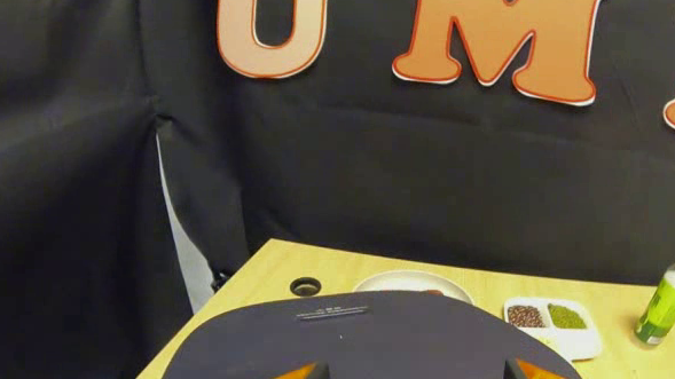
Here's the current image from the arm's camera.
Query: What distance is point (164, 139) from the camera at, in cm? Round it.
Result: Depth: 93 cm.
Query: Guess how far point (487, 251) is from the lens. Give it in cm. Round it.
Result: About 72 cm.
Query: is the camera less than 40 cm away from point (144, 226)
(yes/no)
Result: No.
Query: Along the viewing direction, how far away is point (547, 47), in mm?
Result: The camera is 524 mm from point (547, 47).
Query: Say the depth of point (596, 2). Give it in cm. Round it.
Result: Its depth is about 45 cm.
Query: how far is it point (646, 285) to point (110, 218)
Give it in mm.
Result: They're about 1301 mm apart.
